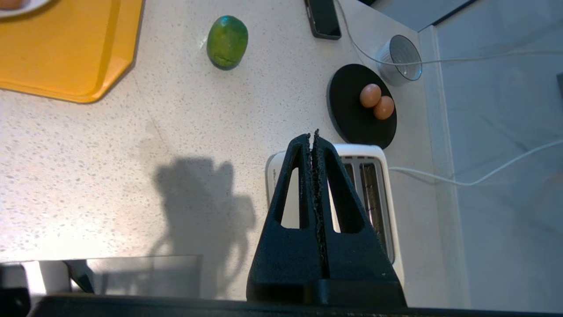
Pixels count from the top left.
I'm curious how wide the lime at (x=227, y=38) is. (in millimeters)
~59 millimeters.
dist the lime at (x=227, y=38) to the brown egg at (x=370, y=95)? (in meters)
~0.309 meters.
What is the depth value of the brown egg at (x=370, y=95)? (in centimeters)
~58.0 centimeters.
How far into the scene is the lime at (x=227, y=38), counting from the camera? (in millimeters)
~426 millimeters.
